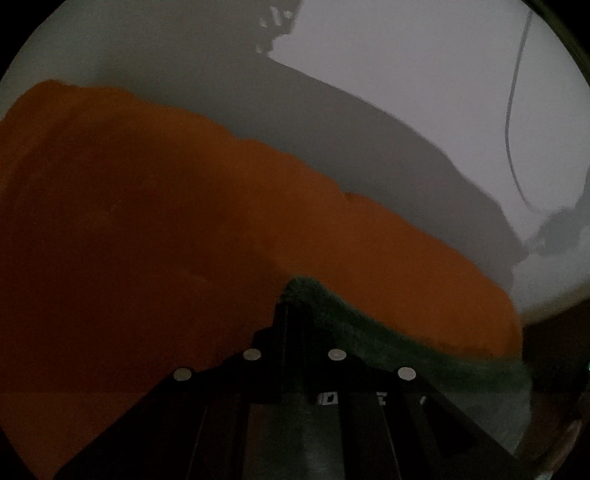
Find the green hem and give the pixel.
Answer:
[368, 332]

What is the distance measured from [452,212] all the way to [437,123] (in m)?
0.248

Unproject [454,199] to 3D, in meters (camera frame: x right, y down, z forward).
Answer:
(0.411, -0.125, 0.464)

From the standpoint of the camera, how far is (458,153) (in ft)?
1.233

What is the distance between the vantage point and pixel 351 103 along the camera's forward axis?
0.397m

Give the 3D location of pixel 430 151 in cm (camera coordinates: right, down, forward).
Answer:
(30.6, -21.8, 40.7)

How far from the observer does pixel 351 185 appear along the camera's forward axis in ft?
1.782

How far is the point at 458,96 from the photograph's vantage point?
276 mm

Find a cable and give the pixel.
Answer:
(507, 129)

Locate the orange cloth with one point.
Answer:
[184, 221]

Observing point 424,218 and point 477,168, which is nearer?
point 477,168

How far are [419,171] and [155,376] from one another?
0.580 meters

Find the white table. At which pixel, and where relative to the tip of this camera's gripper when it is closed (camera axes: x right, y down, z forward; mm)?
[405,74], offset (212, -364, 165)

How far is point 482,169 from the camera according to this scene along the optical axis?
0.369m

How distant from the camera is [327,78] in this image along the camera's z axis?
1.192ft

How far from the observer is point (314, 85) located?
38.6 cm

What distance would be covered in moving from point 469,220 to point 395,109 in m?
0.364

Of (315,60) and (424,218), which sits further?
(424,218)

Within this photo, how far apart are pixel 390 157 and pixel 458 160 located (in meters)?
0.167

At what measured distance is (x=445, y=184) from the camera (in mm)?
448
